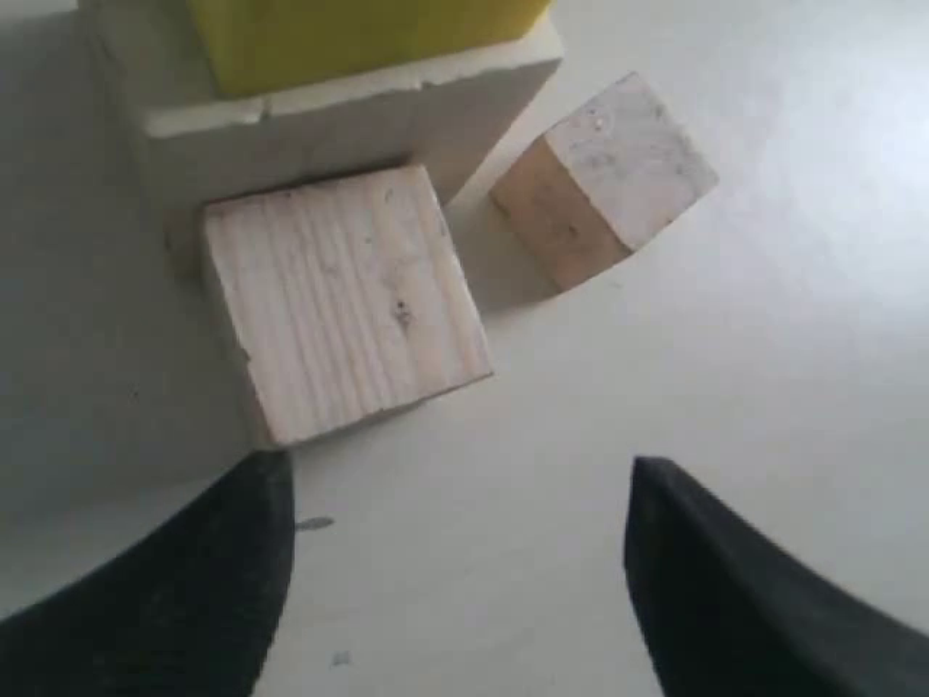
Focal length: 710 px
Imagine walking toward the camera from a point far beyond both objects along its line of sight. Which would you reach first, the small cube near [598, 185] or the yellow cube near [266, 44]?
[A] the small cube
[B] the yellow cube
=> [A]
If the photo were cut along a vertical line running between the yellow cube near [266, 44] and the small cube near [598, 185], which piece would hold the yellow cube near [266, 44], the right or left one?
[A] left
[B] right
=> [A]
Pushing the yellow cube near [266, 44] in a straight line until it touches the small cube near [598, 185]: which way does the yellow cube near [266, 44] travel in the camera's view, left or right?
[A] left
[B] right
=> [B]
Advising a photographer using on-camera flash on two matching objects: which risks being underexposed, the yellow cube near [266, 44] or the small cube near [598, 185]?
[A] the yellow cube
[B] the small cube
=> [B]
